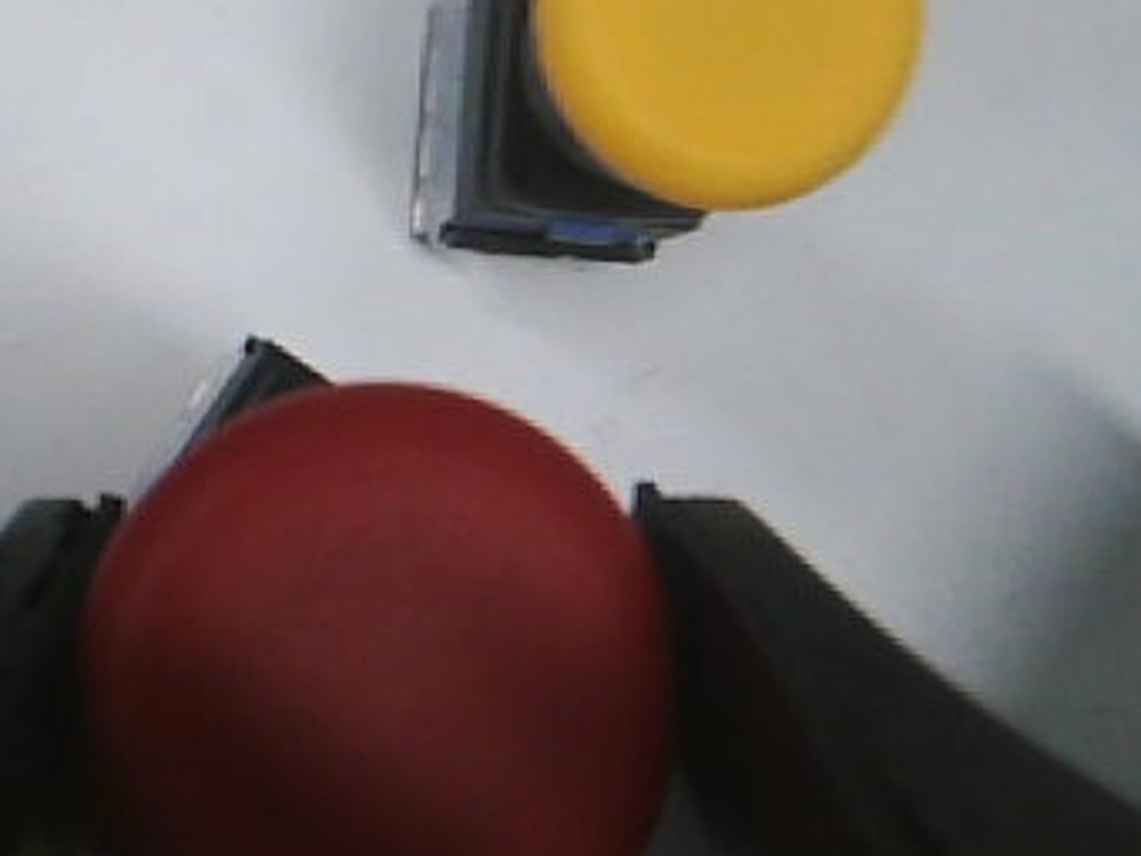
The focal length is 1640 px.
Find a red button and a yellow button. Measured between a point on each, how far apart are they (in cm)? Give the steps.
Red button: at (377, 656), depth ≈ 10.1 cm
Yellow button: at (726, 1), depth ≈ 15.3 cm
Difference in the image plane ≈ 5.8 cm
Depth difference = 15.3 − 10.1 = 5.2 cm
Distance = √(difference in the image plane² + depth difference²) = √(5.8² + 5.2²) = 7.8 cm
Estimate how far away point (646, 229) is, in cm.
19.6
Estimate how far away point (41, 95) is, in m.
0.215
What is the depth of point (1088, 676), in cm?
23.5
